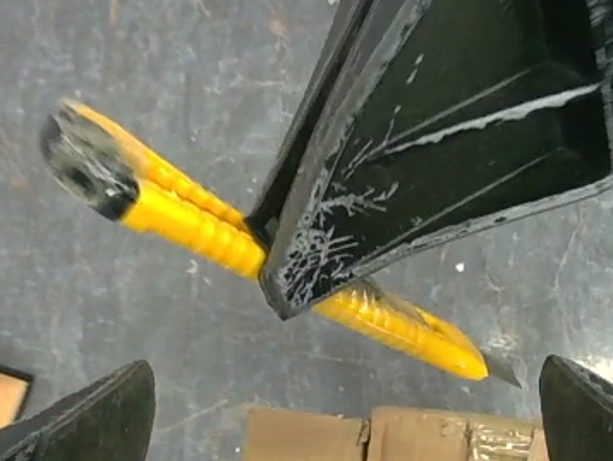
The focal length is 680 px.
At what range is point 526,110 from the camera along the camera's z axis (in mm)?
140

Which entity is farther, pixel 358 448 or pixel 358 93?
pixel 358 448

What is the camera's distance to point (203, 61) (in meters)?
0.659

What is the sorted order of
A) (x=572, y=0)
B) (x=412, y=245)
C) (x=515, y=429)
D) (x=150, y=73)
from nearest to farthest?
1. (x=572, y=0)
2. (x=412, y=245)
3. (x=515, y=429)
4. (x=150, y=73)

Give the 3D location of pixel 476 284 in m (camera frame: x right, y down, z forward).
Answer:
(0.137, 0.043, 0.533)

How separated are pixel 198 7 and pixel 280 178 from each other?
0.573m

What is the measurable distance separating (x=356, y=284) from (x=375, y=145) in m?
0.043

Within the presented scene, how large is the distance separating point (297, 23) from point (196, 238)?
0.550 metres

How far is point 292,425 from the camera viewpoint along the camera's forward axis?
11.60 inches

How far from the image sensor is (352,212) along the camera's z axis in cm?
14.8

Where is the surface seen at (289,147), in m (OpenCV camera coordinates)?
(-0.004, -0.019, 0.155)

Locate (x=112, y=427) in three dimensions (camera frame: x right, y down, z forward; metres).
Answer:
(-0.036, 0.037, 0.124)

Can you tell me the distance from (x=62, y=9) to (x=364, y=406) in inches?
19.74

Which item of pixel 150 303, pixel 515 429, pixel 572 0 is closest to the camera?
pixel 572 0

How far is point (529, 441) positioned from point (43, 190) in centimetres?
50.9

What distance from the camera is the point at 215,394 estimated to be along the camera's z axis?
540mm

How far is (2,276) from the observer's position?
0.615 metres

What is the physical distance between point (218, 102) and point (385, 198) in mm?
511

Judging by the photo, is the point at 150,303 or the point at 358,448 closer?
the point at 358,448

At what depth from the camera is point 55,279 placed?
23.80 inches

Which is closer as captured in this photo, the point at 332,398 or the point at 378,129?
the point at 378,129

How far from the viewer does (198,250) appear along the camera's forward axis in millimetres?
143

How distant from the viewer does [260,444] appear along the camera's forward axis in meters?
0.289
